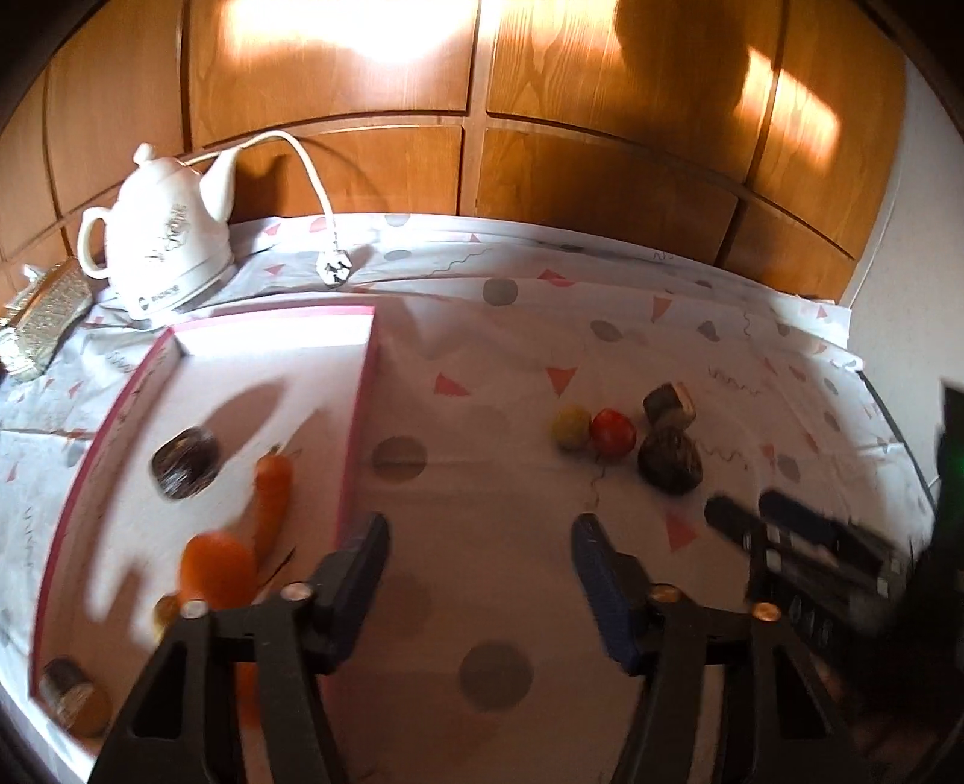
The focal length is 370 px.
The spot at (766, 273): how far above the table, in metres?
0.055 metres
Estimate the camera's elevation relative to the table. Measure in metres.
0.164 metres
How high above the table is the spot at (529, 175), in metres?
0.090 metres
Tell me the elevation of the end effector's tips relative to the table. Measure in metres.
0.044 metres
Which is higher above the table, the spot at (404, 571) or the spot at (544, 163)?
the spot at (544, 163)
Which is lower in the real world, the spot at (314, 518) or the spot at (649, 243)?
the spot at (314, 518)
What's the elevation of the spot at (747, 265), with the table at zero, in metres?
0.054 metres
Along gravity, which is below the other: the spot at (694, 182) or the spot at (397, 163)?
the spot at (397, 163)
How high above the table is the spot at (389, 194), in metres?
0.051 metres
